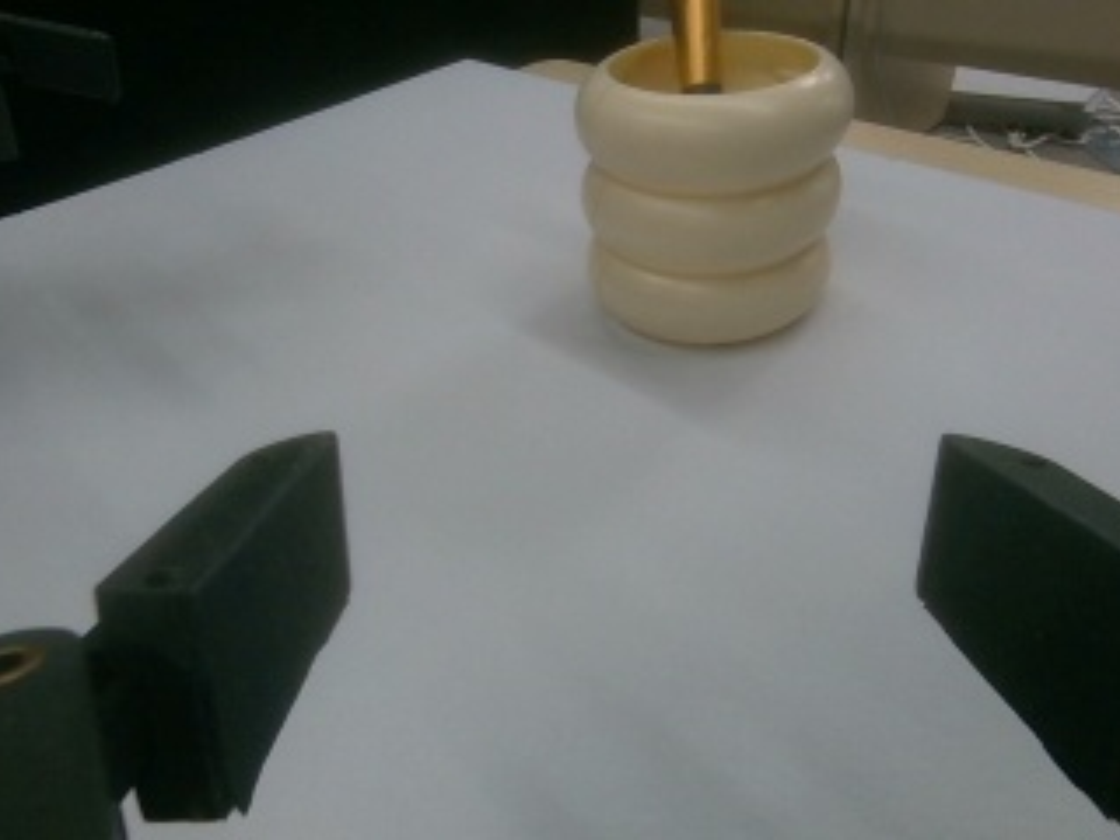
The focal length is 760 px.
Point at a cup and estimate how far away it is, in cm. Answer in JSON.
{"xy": [715, 173], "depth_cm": 25.7}
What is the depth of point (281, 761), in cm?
19.4
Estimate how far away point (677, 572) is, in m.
0.229
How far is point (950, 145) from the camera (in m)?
0.491
